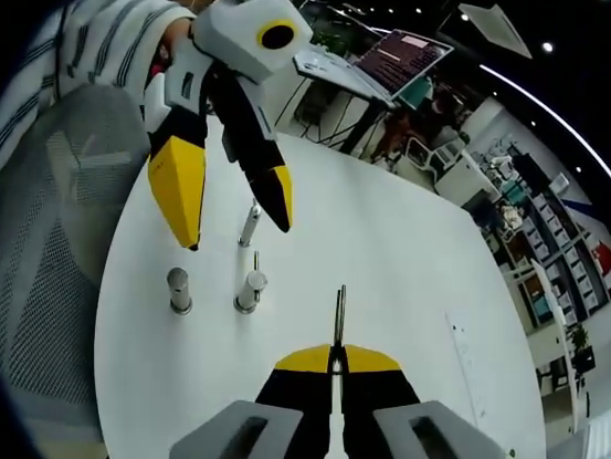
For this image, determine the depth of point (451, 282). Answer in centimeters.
47.4
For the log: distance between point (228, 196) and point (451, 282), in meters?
0.514
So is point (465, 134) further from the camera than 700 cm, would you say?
Nope.
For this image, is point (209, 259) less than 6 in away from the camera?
Nope.
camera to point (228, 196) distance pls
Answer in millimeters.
339
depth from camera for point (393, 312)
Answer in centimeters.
34.0
